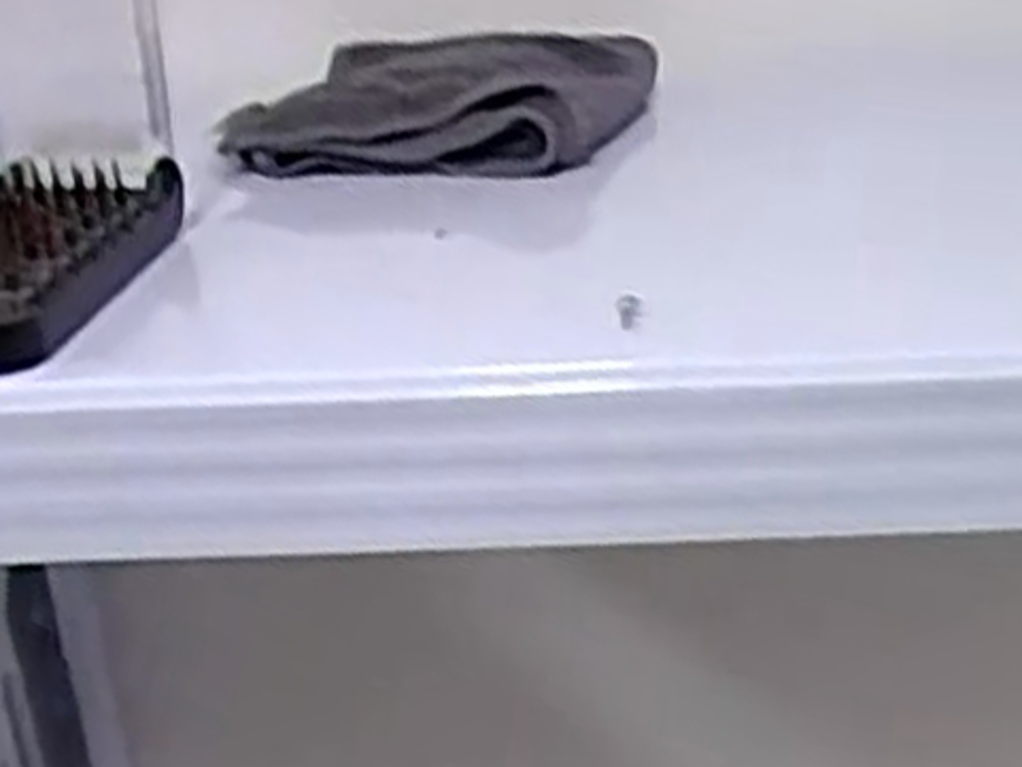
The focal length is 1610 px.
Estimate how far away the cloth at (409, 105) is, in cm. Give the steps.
Opposite edges: (235, 111), (646, 111)
Actual size ≈ 17.8 cm
Apparent size = 646 - 235 = 411 px
Distance = focal length * actual size / apparent size = 1610 * 17.8 / 411 = 69.7 cm
